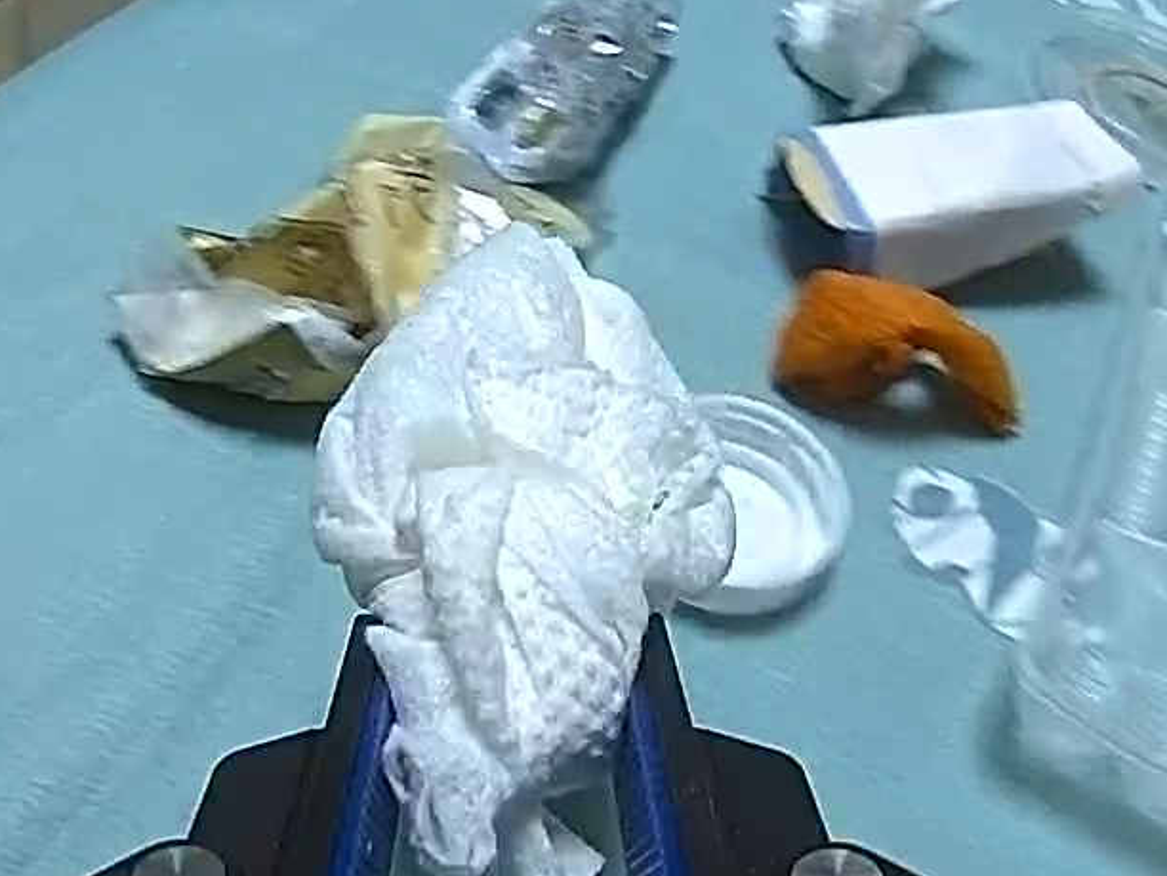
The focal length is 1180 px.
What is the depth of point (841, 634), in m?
0.193
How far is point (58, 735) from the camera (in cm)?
16.6
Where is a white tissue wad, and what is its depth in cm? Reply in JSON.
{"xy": [515, 458], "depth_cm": 11.5}
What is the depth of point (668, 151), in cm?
27.6
